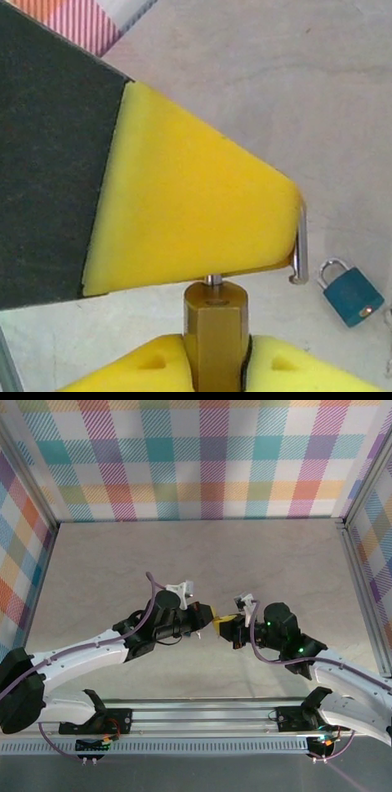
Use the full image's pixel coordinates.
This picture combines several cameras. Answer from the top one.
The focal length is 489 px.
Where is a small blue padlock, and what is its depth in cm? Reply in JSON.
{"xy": [350, 294], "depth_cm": 26.7}
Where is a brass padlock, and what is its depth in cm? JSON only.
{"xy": [216, 320], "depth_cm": 8.0}
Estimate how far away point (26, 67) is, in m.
0.081
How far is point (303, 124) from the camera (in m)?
0.383
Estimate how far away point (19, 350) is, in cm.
40.2
